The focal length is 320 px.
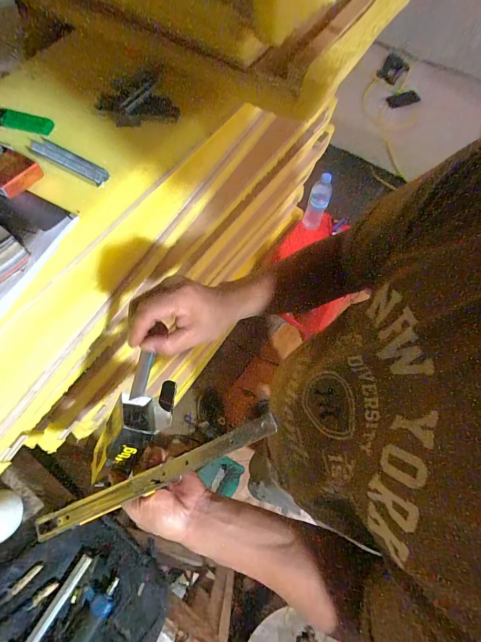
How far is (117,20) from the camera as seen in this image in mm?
433

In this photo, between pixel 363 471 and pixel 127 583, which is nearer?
pixel 363 471

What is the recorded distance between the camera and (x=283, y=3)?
17.82 inches

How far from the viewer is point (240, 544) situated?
0.350 metres

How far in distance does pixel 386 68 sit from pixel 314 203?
127.0cm

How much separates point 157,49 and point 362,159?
1.473 metres

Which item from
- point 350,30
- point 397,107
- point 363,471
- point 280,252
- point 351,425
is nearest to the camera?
point 363,471

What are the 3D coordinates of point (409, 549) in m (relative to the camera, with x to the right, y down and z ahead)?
(0.123, 0.166, 0.232)

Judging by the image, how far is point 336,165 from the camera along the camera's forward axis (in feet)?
5.368

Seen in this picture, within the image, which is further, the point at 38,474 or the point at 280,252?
the point at 280,252

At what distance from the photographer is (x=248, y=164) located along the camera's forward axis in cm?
70.1

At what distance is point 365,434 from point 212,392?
0.733 ft

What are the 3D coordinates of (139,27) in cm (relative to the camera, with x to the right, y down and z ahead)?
(-13.4, -39.2, 42.5)

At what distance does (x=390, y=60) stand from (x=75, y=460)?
2224 mm

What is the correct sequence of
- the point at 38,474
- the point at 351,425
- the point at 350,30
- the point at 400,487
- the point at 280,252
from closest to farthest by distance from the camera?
the point at 400,487
the point at 351,425
the point at 350,30
the point at 38,474
the point at 280,252

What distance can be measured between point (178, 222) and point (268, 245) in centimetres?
70.8

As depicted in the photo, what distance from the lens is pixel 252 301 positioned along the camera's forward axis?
37.7 cm

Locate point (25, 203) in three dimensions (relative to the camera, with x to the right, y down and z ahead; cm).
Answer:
(-25.0, -13.6, 37.0)

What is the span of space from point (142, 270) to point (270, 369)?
245mm

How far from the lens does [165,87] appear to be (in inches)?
19.06

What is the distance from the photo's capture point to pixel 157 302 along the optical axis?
11.77 inches

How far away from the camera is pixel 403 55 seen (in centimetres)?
161.3

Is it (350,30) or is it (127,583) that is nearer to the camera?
(350,30)
